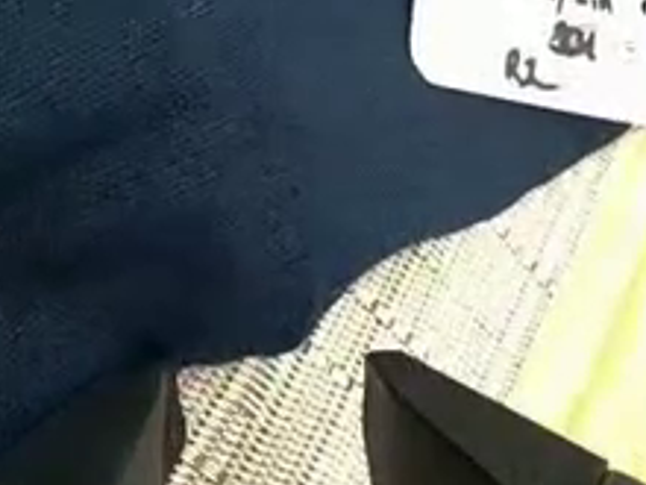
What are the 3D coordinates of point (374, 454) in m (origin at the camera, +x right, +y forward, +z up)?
(0.005, 0.101, -0.022)

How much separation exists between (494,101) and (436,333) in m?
0.04

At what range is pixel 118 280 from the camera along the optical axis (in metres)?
0.11

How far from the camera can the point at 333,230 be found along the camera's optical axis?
0.12m

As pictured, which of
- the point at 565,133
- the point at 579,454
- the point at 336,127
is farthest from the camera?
the point at 565,133

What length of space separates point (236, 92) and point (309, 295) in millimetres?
28

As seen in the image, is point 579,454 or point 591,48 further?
point 591,48

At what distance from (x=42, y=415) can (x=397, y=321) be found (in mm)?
55

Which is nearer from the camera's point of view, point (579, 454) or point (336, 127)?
point (579, 454)

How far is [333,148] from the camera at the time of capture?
0.12m

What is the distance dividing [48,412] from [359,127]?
0.06 metres

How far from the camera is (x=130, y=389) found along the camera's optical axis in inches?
3.55

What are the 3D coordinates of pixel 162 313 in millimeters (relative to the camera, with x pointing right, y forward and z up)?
(-19, 110, -8)

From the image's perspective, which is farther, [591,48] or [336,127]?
[591,48]

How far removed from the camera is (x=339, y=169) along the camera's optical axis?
0.12 metres

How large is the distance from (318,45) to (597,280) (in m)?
0.07

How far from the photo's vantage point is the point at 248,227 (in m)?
0.12

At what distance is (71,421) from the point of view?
3.19 inches

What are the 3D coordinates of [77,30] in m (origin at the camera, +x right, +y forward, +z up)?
(-0.027, 0.100, 0.023)

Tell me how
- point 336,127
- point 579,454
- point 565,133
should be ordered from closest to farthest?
point 579,454 → point 336,127 → point 565,133

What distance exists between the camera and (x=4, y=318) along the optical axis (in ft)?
0.32

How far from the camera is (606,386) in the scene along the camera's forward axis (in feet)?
0.56

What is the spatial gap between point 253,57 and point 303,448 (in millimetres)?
50
